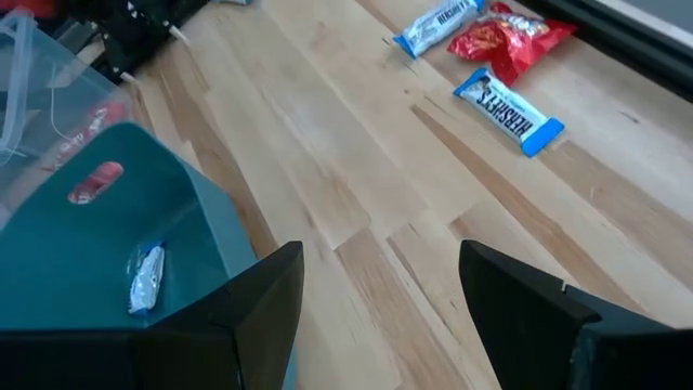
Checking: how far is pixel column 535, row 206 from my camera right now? 26.1 cm
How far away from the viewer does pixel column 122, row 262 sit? 39.0 cm
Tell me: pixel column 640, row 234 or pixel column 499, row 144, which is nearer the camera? pixel column 640, row 234
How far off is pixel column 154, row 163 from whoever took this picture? 34.1 cm
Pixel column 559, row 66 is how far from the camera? 29.0 cm
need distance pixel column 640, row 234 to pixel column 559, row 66 14.7 cm
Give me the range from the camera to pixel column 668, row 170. 23.5 cm
